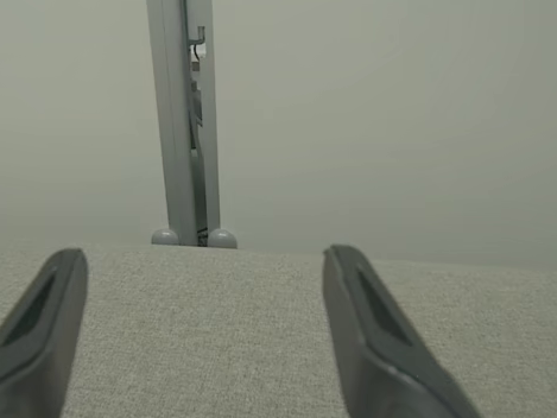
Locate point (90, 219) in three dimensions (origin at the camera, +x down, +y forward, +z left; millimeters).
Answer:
(14, 755, 250)

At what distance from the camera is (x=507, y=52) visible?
1.977 feet

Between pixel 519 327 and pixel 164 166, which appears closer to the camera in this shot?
pixel 519 327

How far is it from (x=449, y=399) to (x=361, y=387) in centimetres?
1.3

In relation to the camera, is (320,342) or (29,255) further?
(29,255)

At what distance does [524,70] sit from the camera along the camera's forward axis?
607 mm

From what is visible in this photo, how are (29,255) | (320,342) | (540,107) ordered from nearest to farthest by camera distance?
(320,342), (29,255), (540,107)

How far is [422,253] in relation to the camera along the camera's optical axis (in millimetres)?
714

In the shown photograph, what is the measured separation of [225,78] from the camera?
0.657 meters

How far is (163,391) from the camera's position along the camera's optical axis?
30.2cm

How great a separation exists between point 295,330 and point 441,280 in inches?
4.71

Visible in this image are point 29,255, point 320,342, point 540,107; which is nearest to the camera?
point 320,342

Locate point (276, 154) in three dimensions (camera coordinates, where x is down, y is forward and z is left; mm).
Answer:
(-64, 689, 4)

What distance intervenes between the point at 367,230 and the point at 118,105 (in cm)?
33.3

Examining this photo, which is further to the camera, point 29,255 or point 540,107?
point 540,107

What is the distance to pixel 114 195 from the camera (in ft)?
2.413

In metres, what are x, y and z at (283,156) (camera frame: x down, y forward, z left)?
(-0.062, 0.689, -0.004)

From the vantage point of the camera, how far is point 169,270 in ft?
1.399

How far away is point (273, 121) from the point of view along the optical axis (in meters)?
0.672

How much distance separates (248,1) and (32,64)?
0.907 feet

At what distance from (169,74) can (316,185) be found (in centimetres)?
21.7

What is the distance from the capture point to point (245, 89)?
25.97 inches
